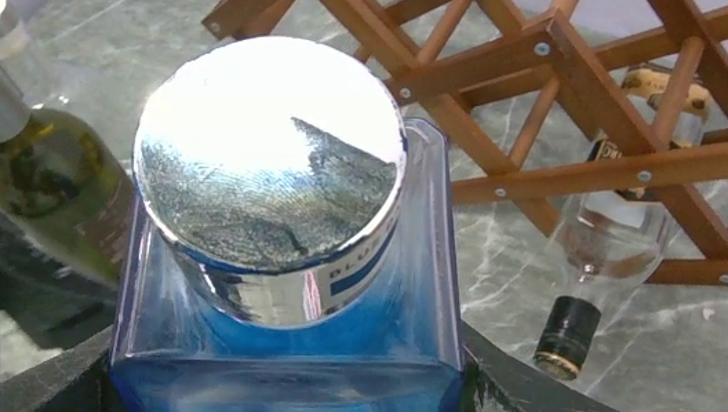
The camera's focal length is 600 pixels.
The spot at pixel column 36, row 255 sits 8.6 in from the camera.
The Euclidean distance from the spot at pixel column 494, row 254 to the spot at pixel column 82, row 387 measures 17.6 in.
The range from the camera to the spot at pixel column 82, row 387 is 3.4 in.
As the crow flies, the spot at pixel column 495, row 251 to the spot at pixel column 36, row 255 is 14.7 in.
